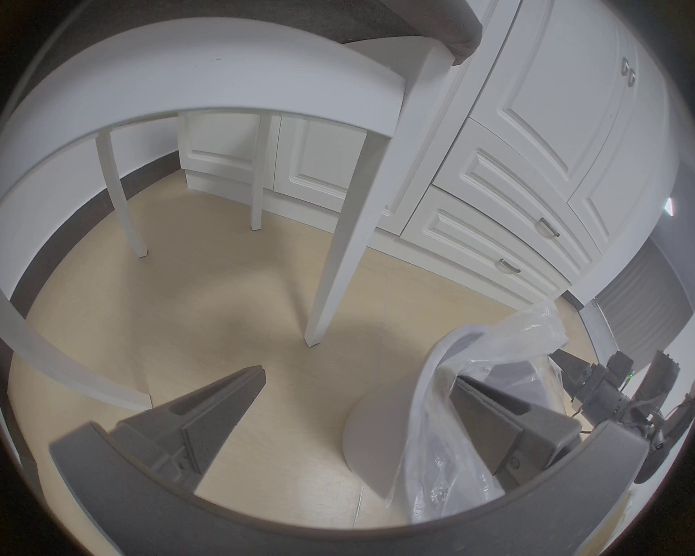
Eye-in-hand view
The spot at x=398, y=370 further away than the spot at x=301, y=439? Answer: yes
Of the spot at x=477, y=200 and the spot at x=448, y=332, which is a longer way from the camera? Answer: the spot at x=448, y=332
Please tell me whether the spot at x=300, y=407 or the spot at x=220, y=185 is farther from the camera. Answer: the spot at x=220, y=185
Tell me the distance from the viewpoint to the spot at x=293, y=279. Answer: 44.0 cm
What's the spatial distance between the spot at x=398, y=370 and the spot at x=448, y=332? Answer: 20.9 cm
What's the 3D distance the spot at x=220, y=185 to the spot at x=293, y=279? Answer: 45.0 cm
